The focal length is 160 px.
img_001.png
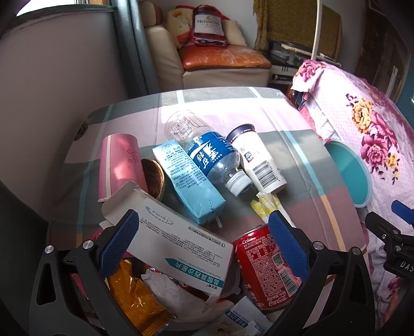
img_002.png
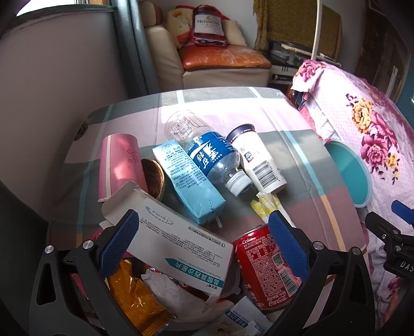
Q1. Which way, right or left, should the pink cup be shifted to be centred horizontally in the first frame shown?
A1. right

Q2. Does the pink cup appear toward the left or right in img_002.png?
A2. left

